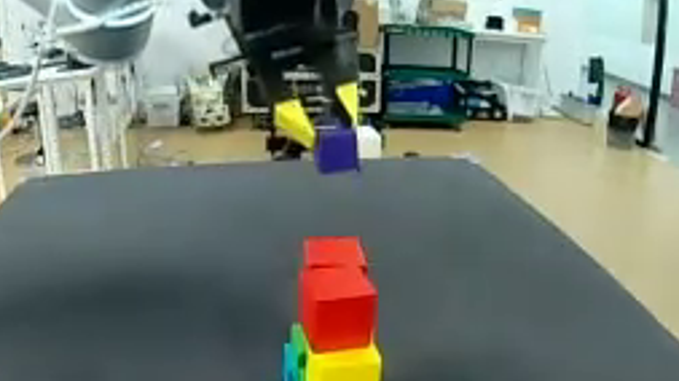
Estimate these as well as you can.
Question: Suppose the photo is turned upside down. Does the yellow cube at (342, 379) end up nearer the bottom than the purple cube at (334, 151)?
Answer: No

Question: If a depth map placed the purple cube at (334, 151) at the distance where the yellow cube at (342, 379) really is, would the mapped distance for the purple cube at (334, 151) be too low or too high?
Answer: Too low

